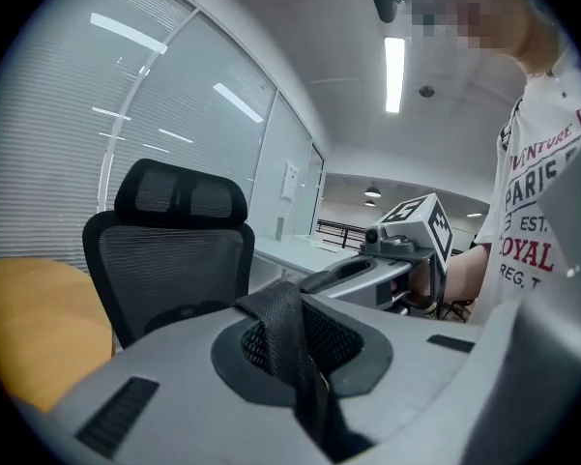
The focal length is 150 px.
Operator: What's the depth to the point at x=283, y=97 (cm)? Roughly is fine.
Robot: Approximately 115 cm
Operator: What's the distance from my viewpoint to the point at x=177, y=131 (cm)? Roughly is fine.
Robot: Approximately 58 cm
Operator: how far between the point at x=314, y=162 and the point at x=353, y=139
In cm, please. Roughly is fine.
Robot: Approximately 108 cm
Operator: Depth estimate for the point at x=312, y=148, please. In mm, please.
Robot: Approximately 2091 mm
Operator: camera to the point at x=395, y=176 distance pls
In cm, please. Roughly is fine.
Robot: Approximately 226 cm
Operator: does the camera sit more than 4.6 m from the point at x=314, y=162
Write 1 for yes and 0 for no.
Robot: 0
